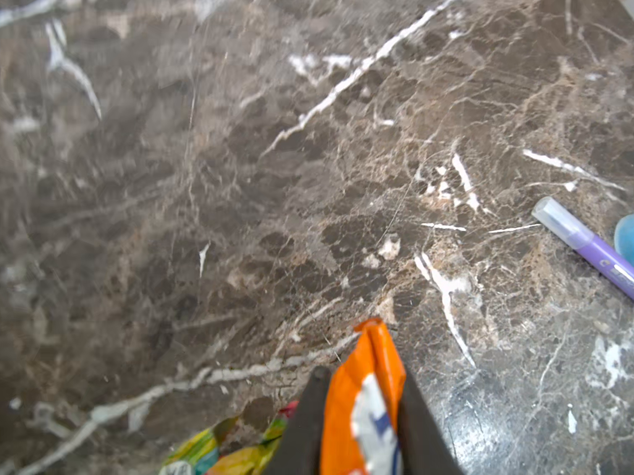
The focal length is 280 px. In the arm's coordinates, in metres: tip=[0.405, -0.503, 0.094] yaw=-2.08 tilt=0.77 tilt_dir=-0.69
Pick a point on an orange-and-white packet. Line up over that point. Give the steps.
Orange-and-white packet: pixel (374, 355)
Spot straight below the gripper: (359, 381)
Error right in the picture ≈ 0.002 m
Error up in the picture ≈ 0.009 m
Picture right, in the arm's axes = (cos(yaw), sin(yaw)) = (cos(-2.08), sin(-2.08)) = (-0.487, -0.873)
Picture up, in the arm's axes = (-sin(yaw), cos(yaw)) = (0.873, -0.487)
Move = error right · picture right + error up · picture up = 0.002 · (-0.487, -0.873) + 0.009 · (0.873, -0.487) = (0.007, -0.006) m
New position = tip + move = (0.405, -0.503) + (0.007, -0.006) = (0.412, -0.509) m
Length of the move = √(0.007² + (-0.006)²) = 0.009 m
Lined up already (within 0.02 m)? 0.009 < 0.02, so yes
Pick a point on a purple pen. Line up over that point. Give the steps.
Purple pen: pixel (627, 272)
Spot straight below the gripper: (359, 381)
Error right in the picture ≈ 0.185 m
Error up in the picture ≈ 0.042 m
Picture right, in the arm's axes = (cos(yaw), sin(yaw)) = (cos(-2.08), sin(-2.08)) = (-0.487, -0.873)
Picture up, in the arm's axes = (-sin(yaw), cos(yaw)) = (0.873, -0.487)
Move = error right · picture right + error up · picture up = 0.185 · (-0.487, -0.873) + 0.042 · (0.873, -0.487) = (-0.053, -0.182) m
New position = tip + move = (0.405, -0.503) + (-0.053, -0.182) = (0.352, -0.685) m
Length of the move = √((-0.053)² + (-0.182)²) = 0.190 m
Lined up already (within 0.02 m)? 0.190 ≥ 0.02, so no
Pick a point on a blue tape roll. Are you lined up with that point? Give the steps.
Blue tape roll: pixel (632, 246)
Spot straight below the gripper: (359, 381)
Error right in the picture ≈ 0.197 m
Error up in the picture ≈ 0.060 m
Picture right, in the arm's axes = (cos(yaw), sin(yaw)) = (cos(-2.08), sin(-2.08)) = (-0.487, -0.873)
Picture up, in the arm's axes = (-sin(yaw), cos(yaw)) = (0.873, -0.487)
Move = error right · picture right + error up · picture up = 0.197 · (-0.487, -0.873) + 0.060 · (0.873, -0.487) = (-0.044, -0.201) m
New position = tip + move = (0.405, -0.503) + (-0.044, -0.201) = (0.361, -0.704) m
Length of the move = √((-0.044)² + (-0.201)²) = 0.206 m
Lined up (within 0.02 m)? 0.206 ≥ 0.02, so no
